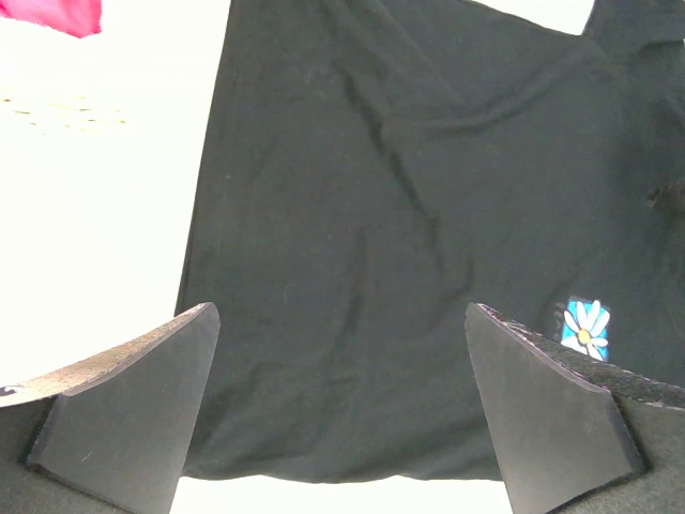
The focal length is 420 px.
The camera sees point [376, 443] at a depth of 369 mm.
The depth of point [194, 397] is 128 mm.
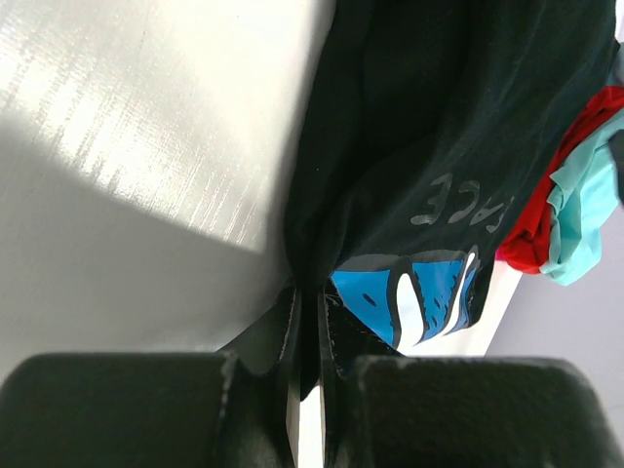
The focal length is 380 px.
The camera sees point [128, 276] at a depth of 94 mm.
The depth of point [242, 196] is 112 mm.
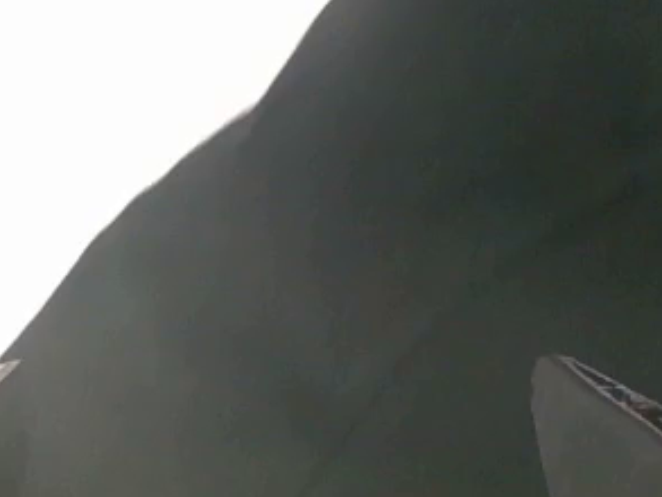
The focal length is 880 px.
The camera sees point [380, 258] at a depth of 185 mm.
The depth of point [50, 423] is 220 mm.
